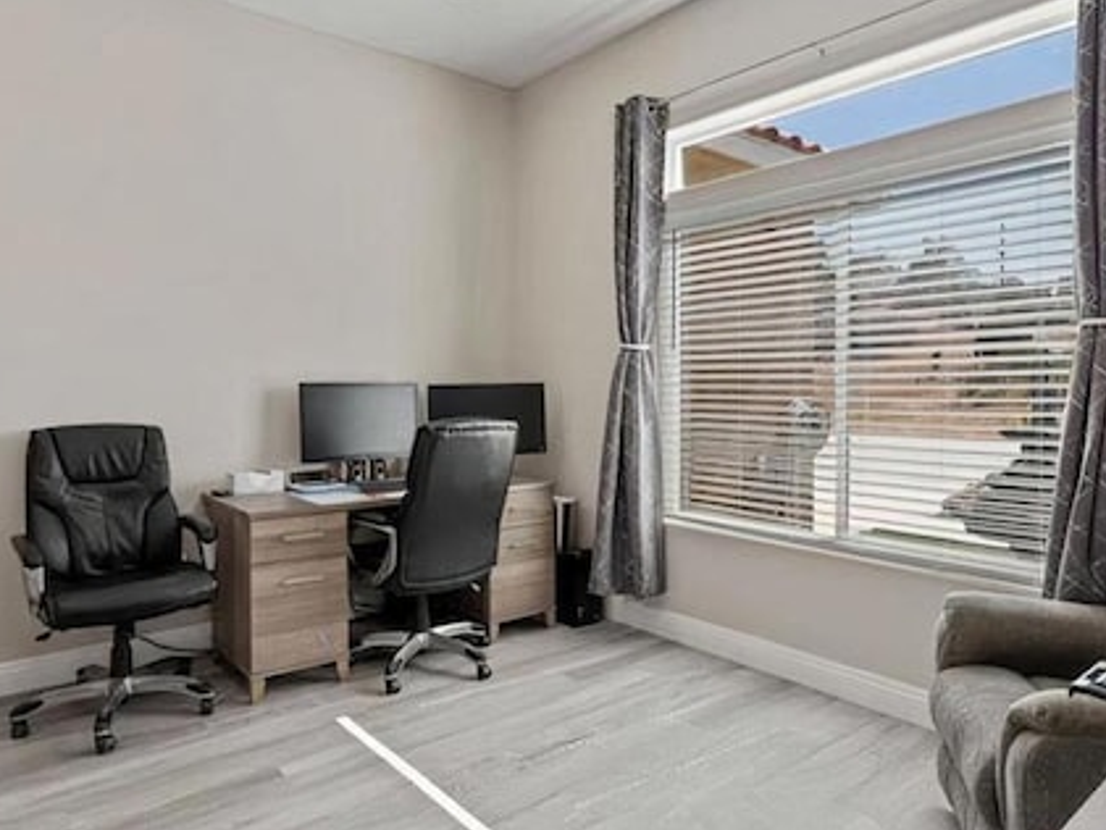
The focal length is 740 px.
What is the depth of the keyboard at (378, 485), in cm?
354.7
